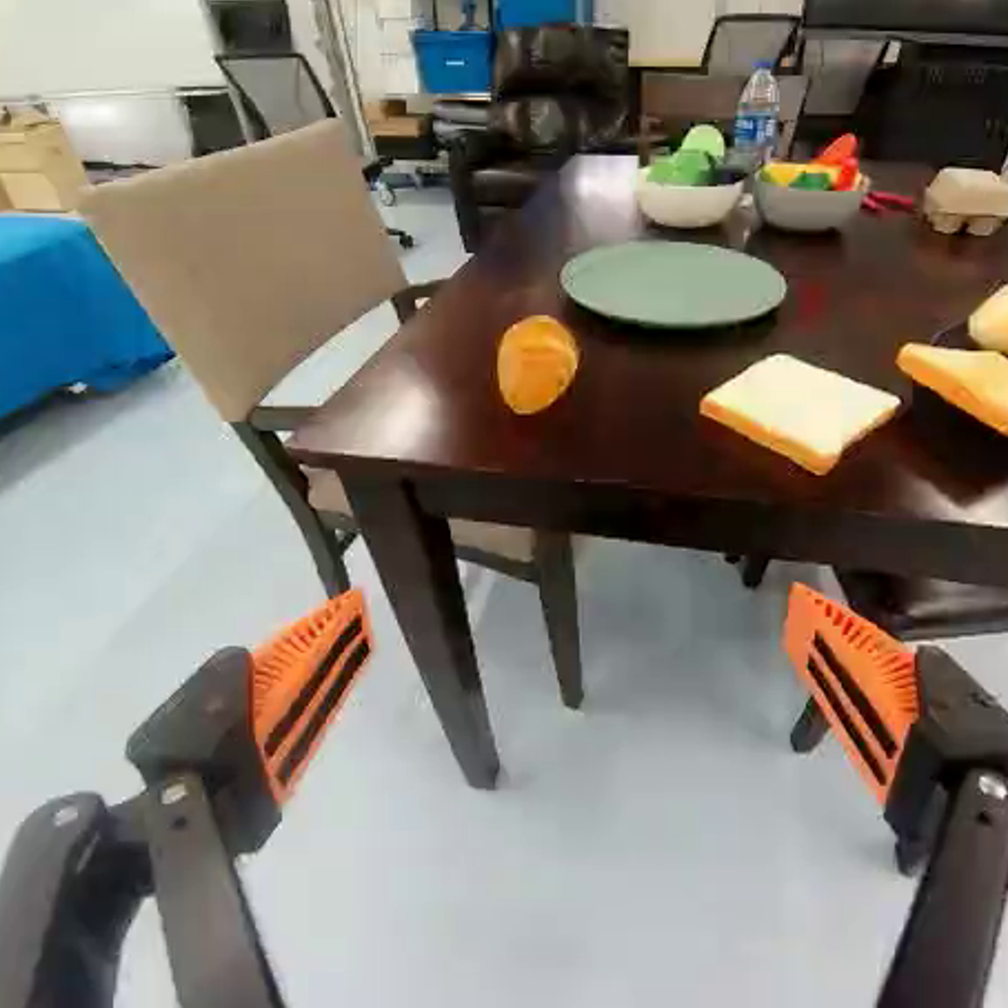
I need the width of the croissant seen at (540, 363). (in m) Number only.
0.070
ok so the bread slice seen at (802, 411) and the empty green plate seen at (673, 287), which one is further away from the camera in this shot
empty green plate
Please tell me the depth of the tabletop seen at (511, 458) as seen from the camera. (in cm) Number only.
38.2
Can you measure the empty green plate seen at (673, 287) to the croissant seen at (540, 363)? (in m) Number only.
0.274
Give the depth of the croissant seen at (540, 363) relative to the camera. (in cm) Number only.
42.1
